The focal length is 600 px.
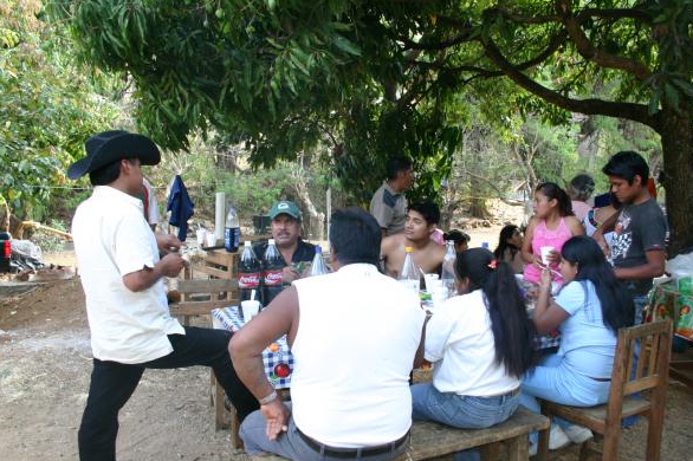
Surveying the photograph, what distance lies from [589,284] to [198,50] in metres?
2.76

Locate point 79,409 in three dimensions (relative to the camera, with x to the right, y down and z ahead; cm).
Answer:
(-192, 129, 432)

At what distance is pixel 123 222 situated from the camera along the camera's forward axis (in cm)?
252

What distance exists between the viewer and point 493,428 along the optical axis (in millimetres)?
2682

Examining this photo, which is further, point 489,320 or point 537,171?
point 537,171

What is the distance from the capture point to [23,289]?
24.9 ft

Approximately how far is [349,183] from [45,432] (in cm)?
389

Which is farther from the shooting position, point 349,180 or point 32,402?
point 349,180

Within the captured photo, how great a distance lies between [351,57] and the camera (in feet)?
14.1

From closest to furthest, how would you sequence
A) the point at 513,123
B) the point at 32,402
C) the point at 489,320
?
the point at 489,320 → the point at 32,402 → the point at 513,123

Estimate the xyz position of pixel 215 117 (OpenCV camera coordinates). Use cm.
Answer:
(-91, -79, 416)

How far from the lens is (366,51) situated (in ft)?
15.2

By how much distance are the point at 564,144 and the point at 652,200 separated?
980 centimetres

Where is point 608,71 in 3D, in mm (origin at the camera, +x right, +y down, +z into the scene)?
(3443, -2091, 7764)

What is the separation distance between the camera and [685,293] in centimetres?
410

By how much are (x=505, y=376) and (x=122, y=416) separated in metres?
2.83

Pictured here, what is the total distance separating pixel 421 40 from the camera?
635 centimetres

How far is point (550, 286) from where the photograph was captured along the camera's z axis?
3121 millimetres

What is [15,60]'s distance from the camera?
642 centimetres

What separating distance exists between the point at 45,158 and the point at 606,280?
506cm

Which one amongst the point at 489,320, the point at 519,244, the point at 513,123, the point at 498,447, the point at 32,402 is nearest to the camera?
the point at 489,320

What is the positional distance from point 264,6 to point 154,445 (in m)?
2.76

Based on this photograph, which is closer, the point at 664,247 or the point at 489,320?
the point at 489,320
